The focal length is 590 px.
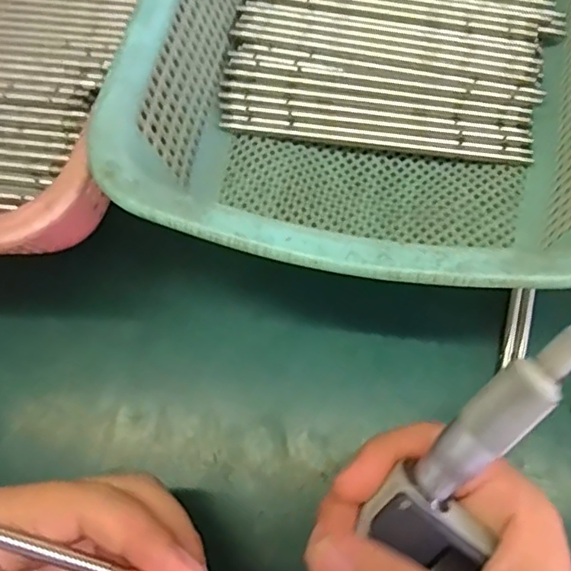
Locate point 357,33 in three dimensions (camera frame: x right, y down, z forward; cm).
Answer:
(4.0, -13.7, 31.1)

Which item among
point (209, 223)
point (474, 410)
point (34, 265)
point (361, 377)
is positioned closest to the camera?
point (474, 410)

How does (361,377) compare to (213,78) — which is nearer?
(361,377)

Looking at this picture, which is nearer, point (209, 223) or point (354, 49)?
point (209, 223)

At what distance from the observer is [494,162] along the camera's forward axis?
0.293 metres

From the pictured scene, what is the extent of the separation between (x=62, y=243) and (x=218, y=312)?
0.271 feet

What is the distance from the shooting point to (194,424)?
0.939ft

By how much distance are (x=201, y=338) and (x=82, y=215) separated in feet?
0.270

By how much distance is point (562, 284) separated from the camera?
0.195 meters

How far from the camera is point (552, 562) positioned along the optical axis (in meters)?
0.179

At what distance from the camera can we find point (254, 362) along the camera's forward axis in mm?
289

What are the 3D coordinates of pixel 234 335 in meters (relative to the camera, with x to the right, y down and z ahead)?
(-0.024, 0.023, 0.292)

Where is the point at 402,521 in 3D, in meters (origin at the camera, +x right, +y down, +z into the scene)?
(0.036, 0.071, 0.183)

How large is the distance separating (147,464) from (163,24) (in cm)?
20.0

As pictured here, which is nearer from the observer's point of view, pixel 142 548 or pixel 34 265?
pixel 142 548

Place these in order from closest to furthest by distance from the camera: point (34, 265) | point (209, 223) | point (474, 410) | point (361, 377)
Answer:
point (474, 410)
point (209, 223)
point (361, 377)
point (34, 265)

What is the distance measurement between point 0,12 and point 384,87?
224 millimetres

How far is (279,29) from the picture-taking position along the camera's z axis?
1.031ft

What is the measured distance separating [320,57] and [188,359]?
0.562 feet

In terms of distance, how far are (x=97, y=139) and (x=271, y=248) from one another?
85 millimetres

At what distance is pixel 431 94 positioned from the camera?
0.300 meters

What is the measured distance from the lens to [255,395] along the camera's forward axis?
28.5 centimetres

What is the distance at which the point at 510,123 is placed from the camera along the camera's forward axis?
0.289m
